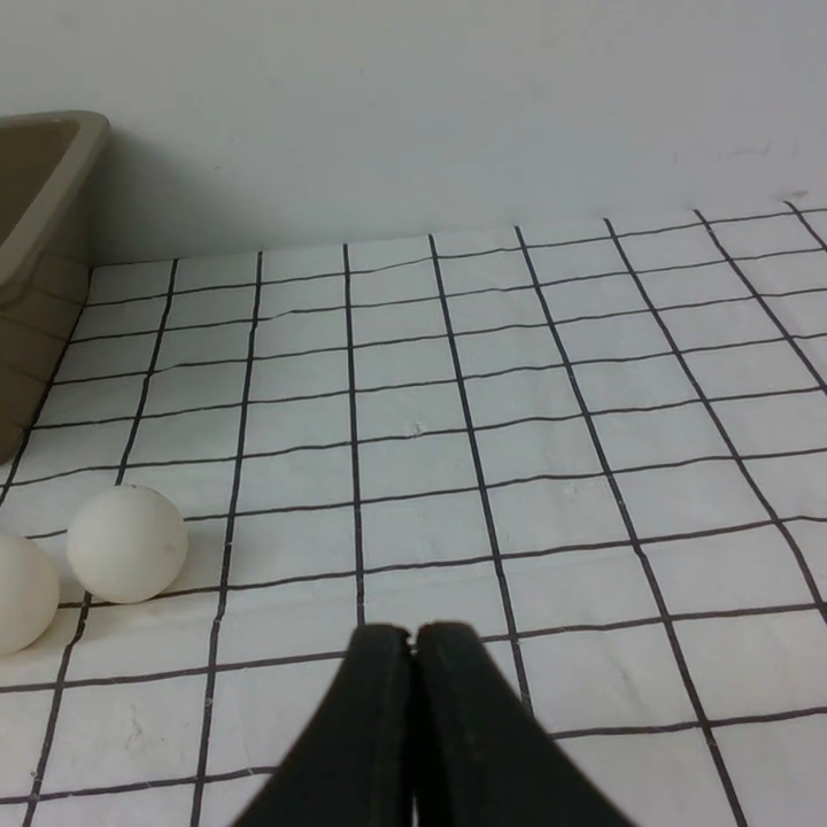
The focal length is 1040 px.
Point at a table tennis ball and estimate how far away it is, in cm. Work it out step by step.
Position in the image: (124, 535)
Edges: (67, 544), (187, 544)
Span in pixels = 187 - 67 = 120 px
Actual span ≈ 4.0 cm
Distance = focal length * actual span / span in pixels = 1040 * 4.0 / 120 = 34.7 cm
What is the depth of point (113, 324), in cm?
54.3
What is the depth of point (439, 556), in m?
0.37
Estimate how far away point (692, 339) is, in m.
0.47
